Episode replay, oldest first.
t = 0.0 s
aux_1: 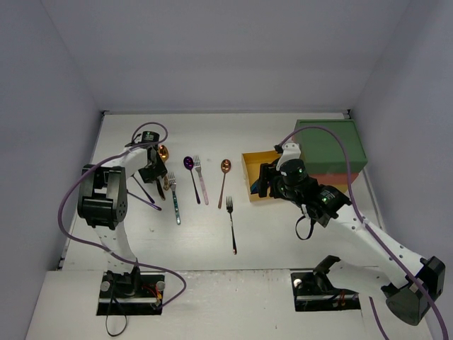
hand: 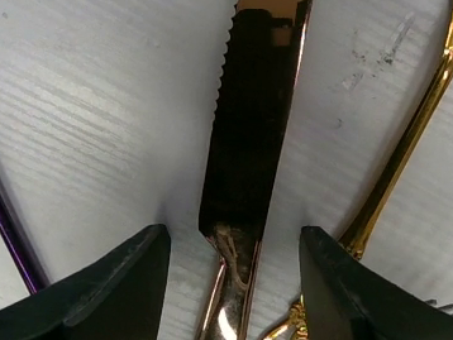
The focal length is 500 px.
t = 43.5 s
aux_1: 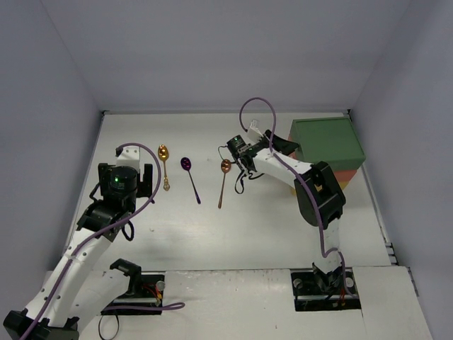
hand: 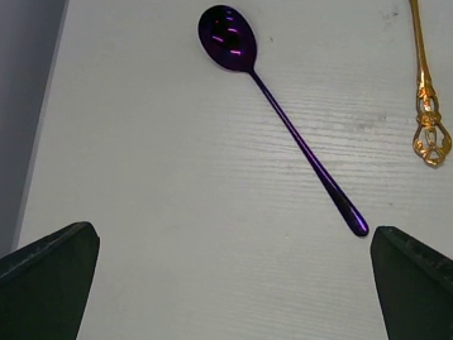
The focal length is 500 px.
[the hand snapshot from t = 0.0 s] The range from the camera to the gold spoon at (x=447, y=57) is 123 millimeters.
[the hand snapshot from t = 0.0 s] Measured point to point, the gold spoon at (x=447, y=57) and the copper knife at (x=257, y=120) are 51 millimeters apart.
